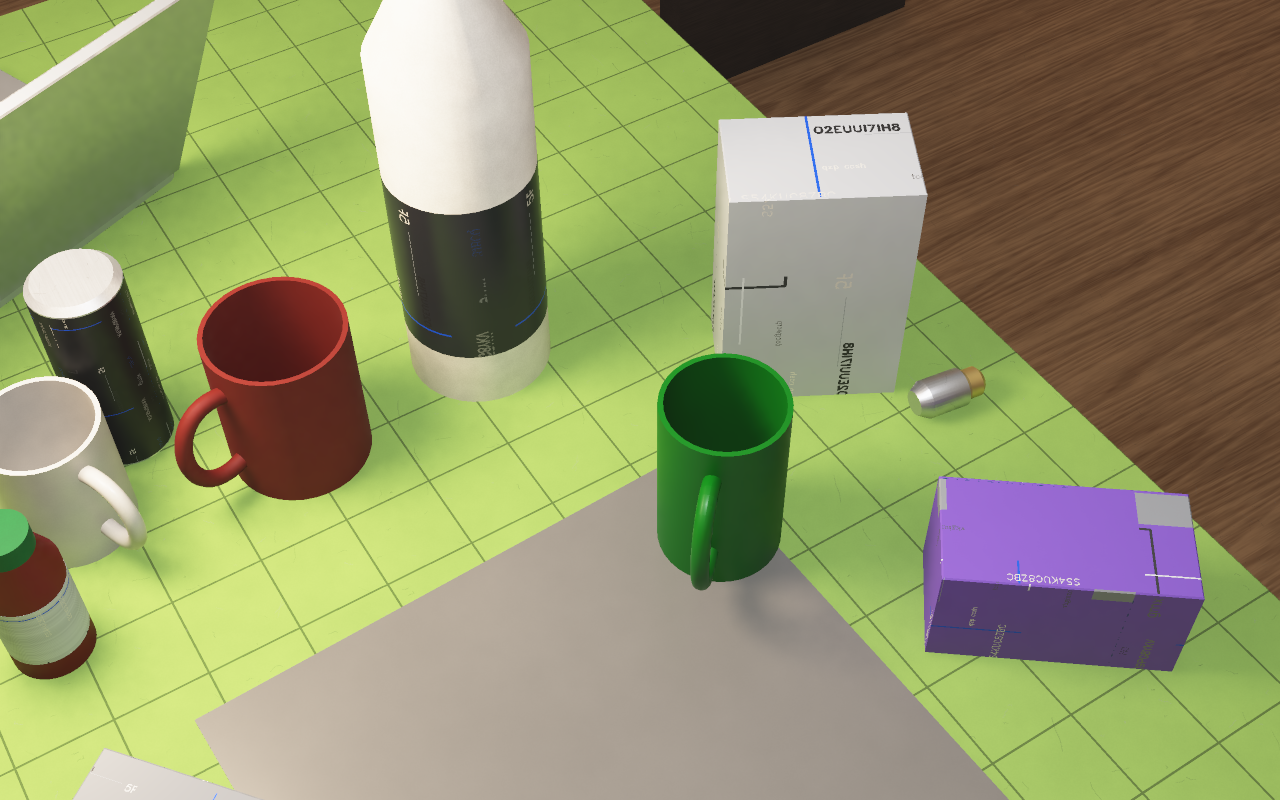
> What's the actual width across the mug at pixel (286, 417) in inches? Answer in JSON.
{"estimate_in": 3.6}
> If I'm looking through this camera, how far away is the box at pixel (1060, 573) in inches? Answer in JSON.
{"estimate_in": 32.6}
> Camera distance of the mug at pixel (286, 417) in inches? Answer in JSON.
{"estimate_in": 35.2}
